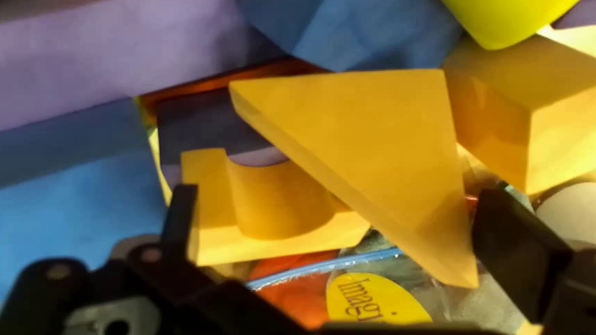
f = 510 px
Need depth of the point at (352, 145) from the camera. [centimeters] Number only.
17
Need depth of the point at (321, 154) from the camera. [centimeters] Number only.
16
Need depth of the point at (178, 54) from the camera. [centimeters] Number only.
18
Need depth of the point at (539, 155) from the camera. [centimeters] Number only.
18
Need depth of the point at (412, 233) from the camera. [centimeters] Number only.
16
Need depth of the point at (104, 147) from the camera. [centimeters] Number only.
15
